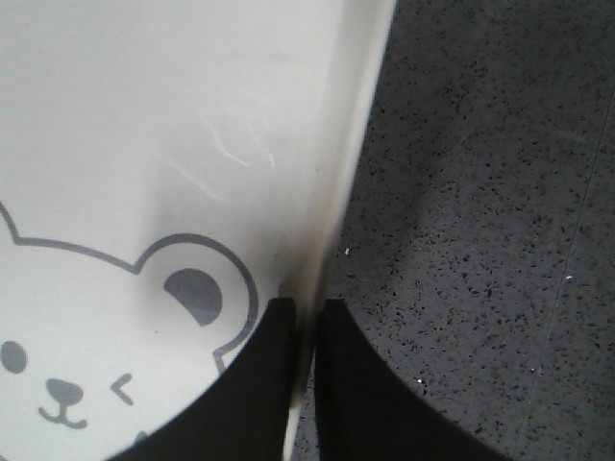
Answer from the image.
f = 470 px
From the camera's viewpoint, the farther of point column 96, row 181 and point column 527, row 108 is point column 527, row 108.
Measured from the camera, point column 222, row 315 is thirteen centimetres away.
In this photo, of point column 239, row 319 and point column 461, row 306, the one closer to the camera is point column 239, row 319.
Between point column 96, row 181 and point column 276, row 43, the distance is six centimetres.
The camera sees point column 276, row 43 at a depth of twelve centimetres.
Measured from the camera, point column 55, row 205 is thirteen centimetres away.
